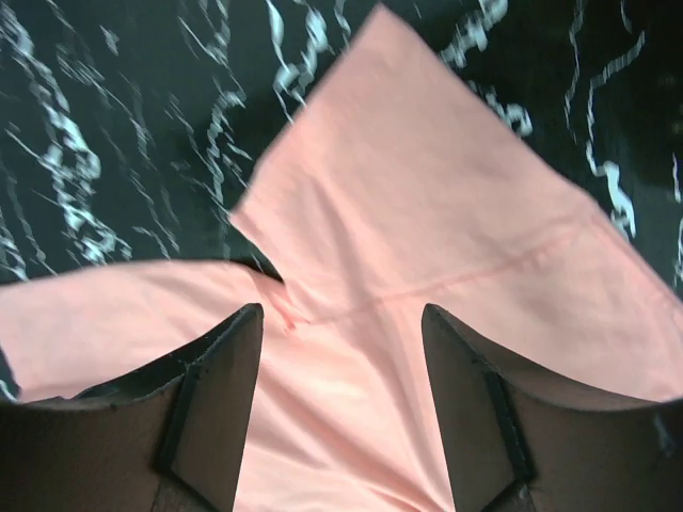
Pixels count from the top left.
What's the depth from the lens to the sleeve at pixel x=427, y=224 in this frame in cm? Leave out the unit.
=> 28.1
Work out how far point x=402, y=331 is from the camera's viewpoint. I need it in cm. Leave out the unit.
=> 30.8
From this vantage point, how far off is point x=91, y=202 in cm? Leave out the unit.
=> 35.0
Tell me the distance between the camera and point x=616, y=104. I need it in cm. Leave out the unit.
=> 23.4
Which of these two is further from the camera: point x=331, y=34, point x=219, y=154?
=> point x=219, y=154
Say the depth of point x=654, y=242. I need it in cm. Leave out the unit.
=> 24.9
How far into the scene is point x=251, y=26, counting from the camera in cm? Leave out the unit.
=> 27.4
